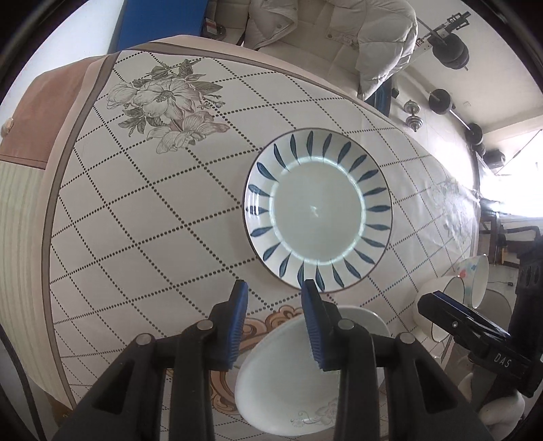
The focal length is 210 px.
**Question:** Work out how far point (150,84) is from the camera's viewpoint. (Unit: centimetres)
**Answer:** 19.0 cm

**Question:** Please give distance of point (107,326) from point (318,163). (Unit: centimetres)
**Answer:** 33.5 cm

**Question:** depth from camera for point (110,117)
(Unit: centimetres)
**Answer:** 17.9 cm

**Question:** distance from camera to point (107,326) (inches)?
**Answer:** 7.0 in

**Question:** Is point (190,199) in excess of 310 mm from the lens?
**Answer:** No

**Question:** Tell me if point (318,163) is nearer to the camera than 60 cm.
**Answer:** Yes

